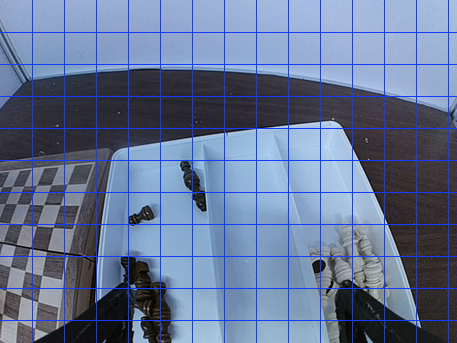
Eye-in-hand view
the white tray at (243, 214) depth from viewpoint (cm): 24.8
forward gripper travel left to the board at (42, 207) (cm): 13.5
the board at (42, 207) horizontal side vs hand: left
